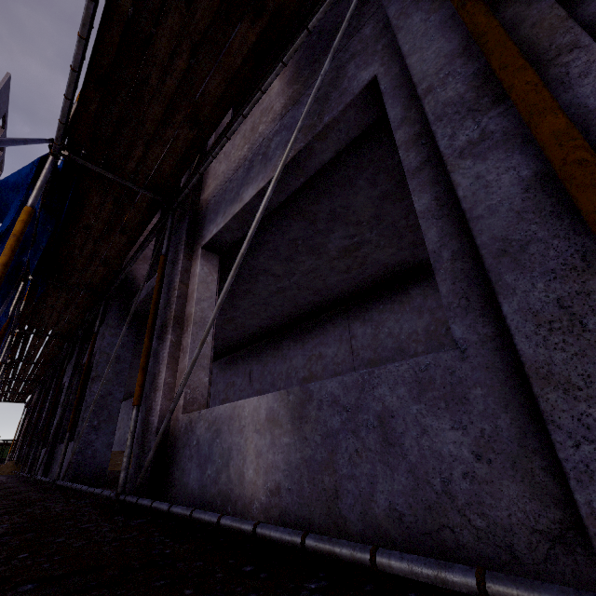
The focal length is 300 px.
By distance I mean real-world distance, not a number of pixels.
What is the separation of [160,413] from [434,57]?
12.7 ft

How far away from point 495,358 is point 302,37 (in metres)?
3.17

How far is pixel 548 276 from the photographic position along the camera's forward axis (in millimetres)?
1048

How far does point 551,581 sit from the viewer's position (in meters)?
0.95

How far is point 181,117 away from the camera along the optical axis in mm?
3547

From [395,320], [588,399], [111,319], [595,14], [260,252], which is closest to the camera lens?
[588,399]

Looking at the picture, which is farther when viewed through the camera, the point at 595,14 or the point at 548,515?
the point at 595,14

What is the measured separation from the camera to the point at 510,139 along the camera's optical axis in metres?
1.27

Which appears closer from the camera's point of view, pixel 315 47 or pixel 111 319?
pixel 315 47

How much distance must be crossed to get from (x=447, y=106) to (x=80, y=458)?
7666mm

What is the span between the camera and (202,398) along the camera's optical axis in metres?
3.44

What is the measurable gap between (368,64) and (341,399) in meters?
2.62

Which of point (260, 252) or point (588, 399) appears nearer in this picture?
point (588, 399)

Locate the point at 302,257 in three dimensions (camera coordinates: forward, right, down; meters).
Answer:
(5.37, 0.08, -0.73)

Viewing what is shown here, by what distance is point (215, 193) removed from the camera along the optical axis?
437 cm

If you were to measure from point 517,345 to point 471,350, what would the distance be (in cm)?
25

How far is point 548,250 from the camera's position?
3.50ft

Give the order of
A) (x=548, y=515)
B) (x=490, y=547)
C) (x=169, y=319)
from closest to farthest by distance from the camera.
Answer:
(x=548, y=515) → (x=490, y=547) → (x=169, y=319)

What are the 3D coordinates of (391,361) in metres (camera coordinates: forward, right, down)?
(5.95, 1.87, 1.27)

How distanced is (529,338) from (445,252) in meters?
0.60

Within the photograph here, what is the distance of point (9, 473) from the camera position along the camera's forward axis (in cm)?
1268

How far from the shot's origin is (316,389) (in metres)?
1.90

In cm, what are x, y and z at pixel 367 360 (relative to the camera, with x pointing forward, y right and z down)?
(637, 148, 134)
